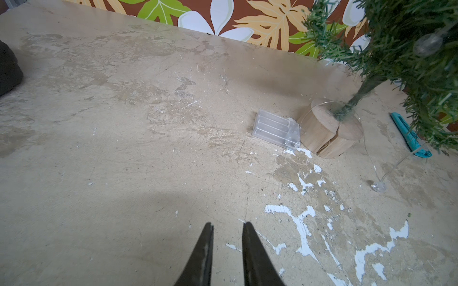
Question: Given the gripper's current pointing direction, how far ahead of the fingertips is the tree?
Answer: 13.5 cm

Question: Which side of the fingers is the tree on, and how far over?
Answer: 17.7 cm right

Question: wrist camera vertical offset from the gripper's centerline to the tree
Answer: 11.7 cm up

